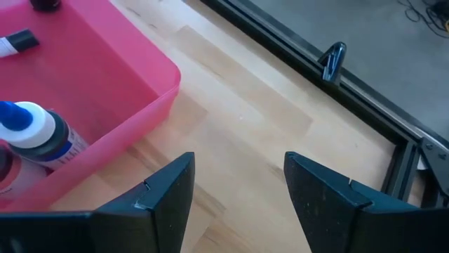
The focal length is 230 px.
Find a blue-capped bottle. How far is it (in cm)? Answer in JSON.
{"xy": [41, 138], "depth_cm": 14.4}
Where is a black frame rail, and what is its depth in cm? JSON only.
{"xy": [321, 70], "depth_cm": 32.8}
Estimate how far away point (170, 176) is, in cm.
7.8
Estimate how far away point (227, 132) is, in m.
0.28
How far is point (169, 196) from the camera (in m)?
0.07
